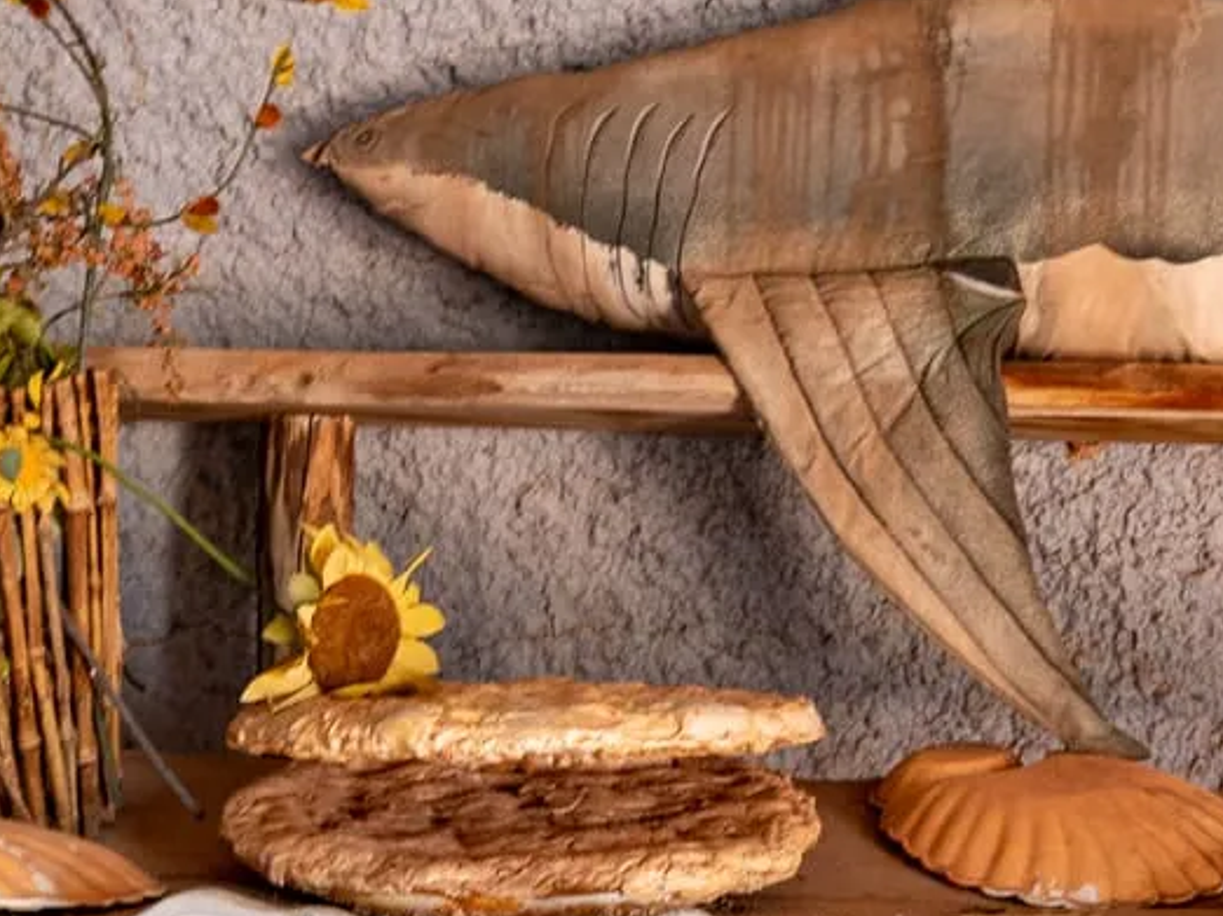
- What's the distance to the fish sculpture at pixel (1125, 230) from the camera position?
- Around 97.2 centimeters.
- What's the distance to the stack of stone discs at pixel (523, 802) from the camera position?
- Around 87.9 centimeters.
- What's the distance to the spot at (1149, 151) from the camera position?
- Around 97.5 centimeters.
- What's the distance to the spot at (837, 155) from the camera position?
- Around 98.4 centimeters.
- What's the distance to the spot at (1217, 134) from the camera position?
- Around 97.6 centimeters.
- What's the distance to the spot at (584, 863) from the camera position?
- Around 82.6 centimeters.
